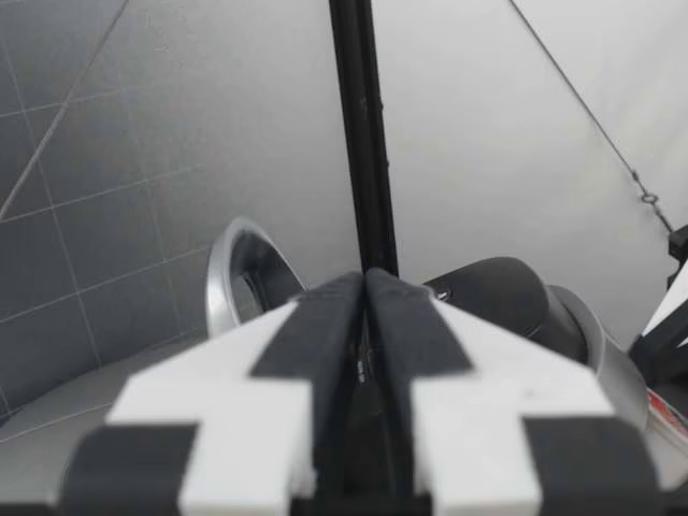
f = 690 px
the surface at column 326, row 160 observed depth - 432 millimetres
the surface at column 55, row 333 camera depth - 349 millimetres
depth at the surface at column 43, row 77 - 316 millimetres
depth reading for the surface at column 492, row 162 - 525 millimetres
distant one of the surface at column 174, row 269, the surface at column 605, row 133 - the surface at column 605, row 133
